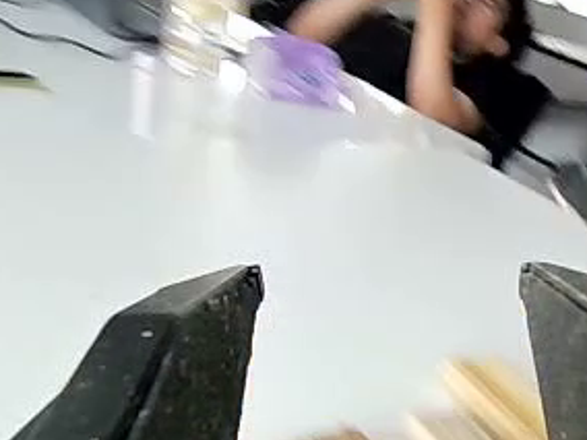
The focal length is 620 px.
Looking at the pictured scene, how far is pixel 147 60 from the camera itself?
32.49 inches

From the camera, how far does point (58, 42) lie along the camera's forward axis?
78.8cm

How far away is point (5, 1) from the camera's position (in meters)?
0.894

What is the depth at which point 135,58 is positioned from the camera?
2.659ft

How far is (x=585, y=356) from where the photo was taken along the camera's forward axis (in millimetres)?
70

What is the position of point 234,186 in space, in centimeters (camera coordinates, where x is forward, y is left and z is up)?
(52.8, 4.7, 2.7)

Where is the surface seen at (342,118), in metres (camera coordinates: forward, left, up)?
(0.810, -0.064, 0.130)

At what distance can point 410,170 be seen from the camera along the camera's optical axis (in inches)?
27.14

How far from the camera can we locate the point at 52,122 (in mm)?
559

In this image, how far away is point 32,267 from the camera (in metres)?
0.360

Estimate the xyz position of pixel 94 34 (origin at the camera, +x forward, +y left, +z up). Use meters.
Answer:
(0.868, 0.254, 0.241)

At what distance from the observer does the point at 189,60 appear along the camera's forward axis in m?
0.812
